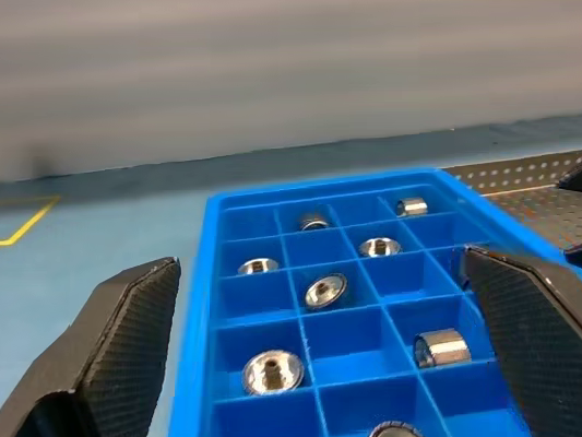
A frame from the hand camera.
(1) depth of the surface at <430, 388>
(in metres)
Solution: I'd estimate 0.218 metres.
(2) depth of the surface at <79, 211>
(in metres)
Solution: I'd estimate 0.541 metres.
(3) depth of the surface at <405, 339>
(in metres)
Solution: I'd estimate 0.274 metres.
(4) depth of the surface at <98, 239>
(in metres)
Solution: I'd estimate 0.467 metres.
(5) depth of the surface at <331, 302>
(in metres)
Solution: I'd estimate 0.284 metres.
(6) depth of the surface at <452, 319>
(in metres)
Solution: I'd estimate 0.273 metres.
